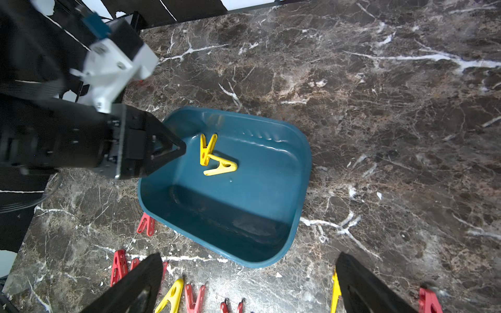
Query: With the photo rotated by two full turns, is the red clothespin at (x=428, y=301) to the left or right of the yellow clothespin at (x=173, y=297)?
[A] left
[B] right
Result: B
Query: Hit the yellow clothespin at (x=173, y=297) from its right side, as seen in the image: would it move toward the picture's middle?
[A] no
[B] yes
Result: A
